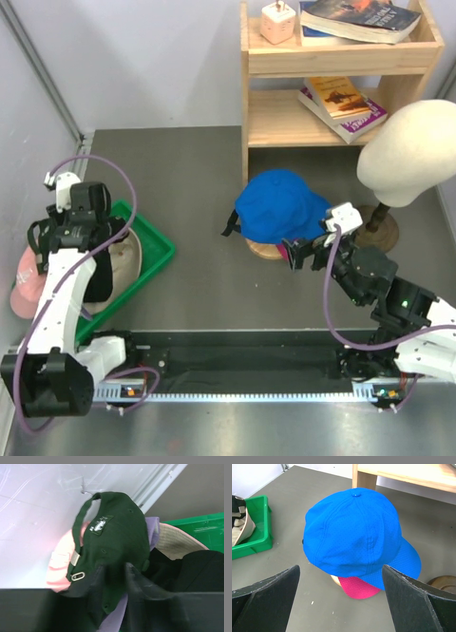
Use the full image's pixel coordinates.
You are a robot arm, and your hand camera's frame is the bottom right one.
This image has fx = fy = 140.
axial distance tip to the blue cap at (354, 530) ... 3.0 in
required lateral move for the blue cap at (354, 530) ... right
